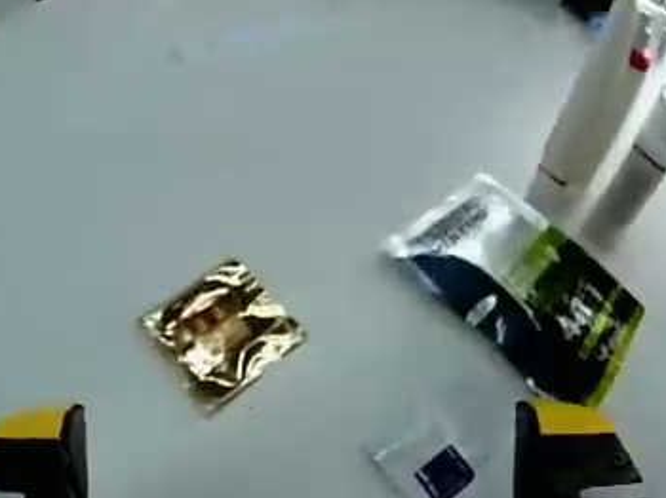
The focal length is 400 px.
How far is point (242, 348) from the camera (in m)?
0.188
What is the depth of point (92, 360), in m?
0.180
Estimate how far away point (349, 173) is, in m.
0.268
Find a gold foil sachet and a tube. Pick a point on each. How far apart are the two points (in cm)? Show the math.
Gold foil sachet: at (219, 331), depth: about 19.3 cm
Tube: at (590, 95), depth: about 17.3 cm
Difference across the image: about 24.3 cm
Depth difference = 19.3 - 17.3 = 2.0 cm
Distance = sqrt(difference across the image^2 + depth difference^2) = sqrt(24.3^2 + 2.0^2) = 24.4 cm
